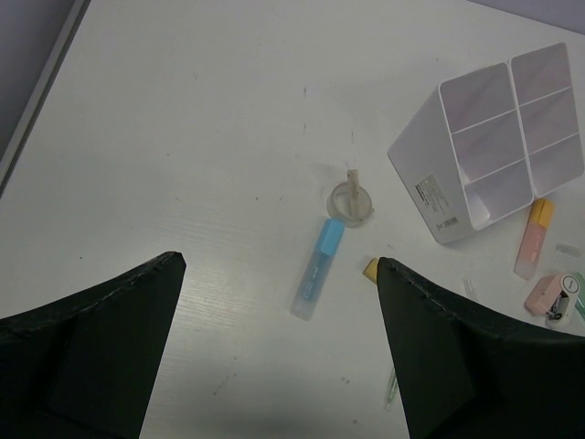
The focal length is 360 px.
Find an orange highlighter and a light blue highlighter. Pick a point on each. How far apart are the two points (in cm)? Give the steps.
Orange highlighter: pixel (543, 208), depth: about 47.1 cm
Light blue highlighter: pixel (332, 232), depth: about 40.7 cm
Offset in the image plane: about 28.9 cm
Depth offset = 47.1 - 40.7 = 6.4 cm
Straight-line distance = sqrt(offset in the image plane^2 + depth offset^2) = sqrt(28.9^2 + 6.4^2) = 29.6 cm
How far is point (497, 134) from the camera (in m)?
0.41
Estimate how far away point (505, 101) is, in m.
0.39
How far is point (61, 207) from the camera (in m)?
0.38
